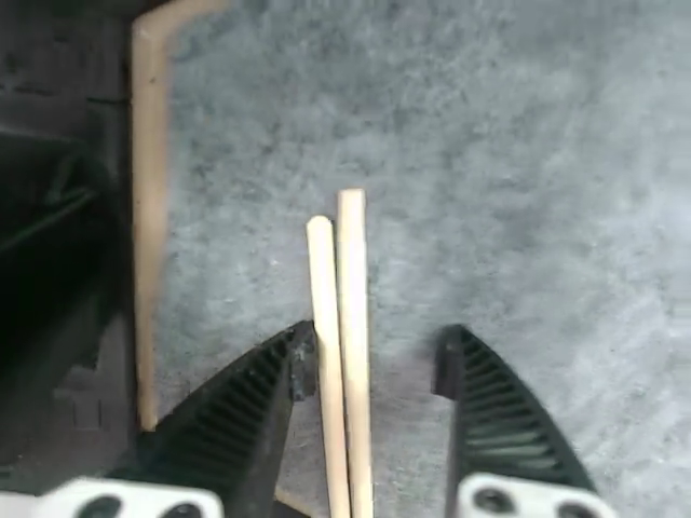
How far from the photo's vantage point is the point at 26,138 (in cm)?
9.6

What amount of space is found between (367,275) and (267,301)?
0.97 inches

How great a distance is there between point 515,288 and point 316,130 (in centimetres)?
5.9

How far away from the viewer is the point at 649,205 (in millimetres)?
107

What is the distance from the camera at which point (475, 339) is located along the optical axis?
0.12 metres

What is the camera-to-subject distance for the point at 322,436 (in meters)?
0.13

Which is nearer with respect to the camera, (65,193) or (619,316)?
(65,193)

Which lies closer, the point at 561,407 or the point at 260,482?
the point at 260,482

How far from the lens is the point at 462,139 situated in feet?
0.33

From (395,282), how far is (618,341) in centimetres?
5.8

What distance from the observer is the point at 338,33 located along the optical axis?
9.2cm

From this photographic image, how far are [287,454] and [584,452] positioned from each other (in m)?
0.08

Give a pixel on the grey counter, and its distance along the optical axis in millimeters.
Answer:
(518, 162), 102 millimeters

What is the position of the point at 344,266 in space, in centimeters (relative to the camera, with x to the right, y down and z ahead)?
(-0.3, 0.1, 10.9)

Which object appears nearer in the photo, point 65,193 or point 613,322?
point 65,193

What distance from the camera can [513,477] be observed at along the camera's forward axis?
0.08 m

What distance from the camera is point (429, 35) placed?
0.09 meters

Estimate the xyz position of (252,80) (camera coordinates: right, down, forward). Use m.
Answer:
(-0.020, -0.035, 0.095)
